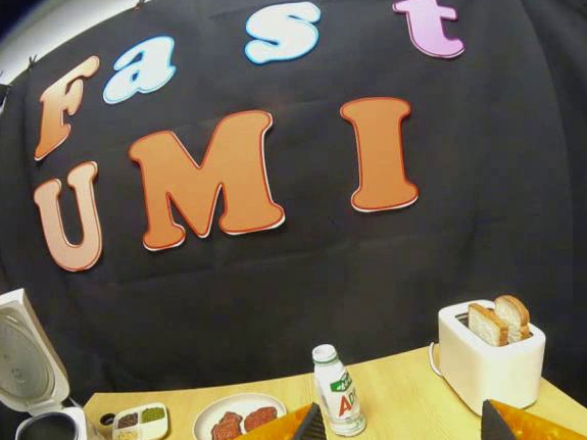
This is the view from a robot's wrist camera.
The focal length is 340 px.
**Question:** Estimate the camera's range to the point at <308, 31>.
a: 707 mm b: 1083 mm c: 1657 mm d: 462 mm
**Answer:** a: 707 mm

**Question:** how far apart the point at <146, 389> and the point at <179, 183>
a: 1417 mm b: 6205 mm c: 2965 mm d: 677 mm
**Answer:** d: 677 mm

**Question:** how far away is the point at <295, 132> from the point at <128, 279>
a: 581 mm b: 403 mm
**Answer:** a: 581 mm

**Question:** Which is nearest the camera out of the point at <261, 402> and the point at <179, 183>?
a: the point at <261, 402> b: the point at <179, 183>
**Answer:** a: the point at <261, 402>

**Question:** So how far away from us is the point at <335, 55> in this picture?
a: 709 mm b: 327 mm c: 481 mm d: 1045 mm
**Answer:** a: 709 mm

**Question:** How far does the point at <335, 55> sit from the point at <308, 31>?
a: 114 mm b: 15 mm c: 30 mm d: 58 mm
**Answer:** a: 114 mm

**Question:** The point at <128, 279> is how far from the camera?
a: 1082 mm b: 770 mm c: 1521 mm
**Answer:** b: 770 mm

**Question:** How far away does the point at <146, 389> sit from the point where this was shot?
a: 803 mm b: 406 mm c: 205 mm
**Answer:** a: 803 mm

